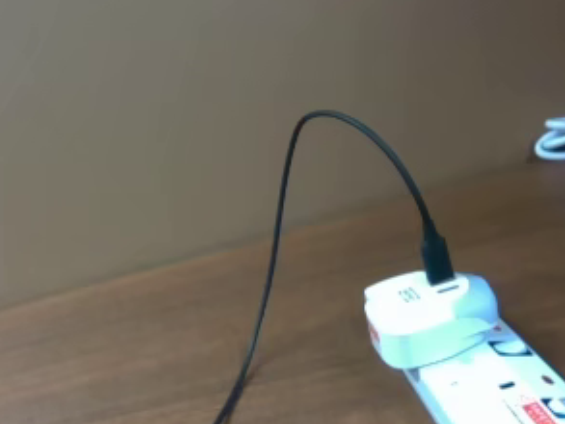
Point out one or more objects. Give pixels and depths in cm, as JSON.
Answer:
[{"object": "white adapter", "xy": [427, 311], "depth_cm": 34.6}]

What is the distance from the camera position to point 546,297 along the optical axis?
16.84 inches

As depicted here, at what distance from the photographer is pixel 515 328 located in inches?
15.93

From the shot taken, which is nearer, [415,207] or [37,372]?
[37,372]

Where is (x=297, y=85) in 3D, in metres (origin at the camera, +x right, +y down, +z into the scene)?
(0.012, -0.113, 0.583)

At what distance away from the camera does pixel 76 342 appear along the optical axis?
0.519 meters

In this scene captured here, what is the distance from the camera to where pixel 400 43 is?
58.2cm

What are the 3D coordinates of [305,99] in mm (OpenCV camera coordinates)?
(19, -102, 588)

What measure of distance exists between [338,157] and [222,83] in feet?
0.427

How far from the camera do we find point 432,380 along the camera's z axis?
1.120 ft

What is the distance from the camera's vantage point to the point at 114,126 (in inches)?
22.54

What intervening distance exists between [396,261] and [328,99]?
168 millimetres

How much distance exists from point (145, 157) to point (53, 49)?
125 millimetres

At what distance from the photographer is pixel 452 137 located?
620 mm

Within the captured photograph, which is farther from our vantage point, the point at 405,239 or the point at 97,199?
the point at 97,199

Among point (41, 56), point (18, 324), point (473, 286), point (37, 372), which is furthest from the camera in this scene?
point (18, 324)

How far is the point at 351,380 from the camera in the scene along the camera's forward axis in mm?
393

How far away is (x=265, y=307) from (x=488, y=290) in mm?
194
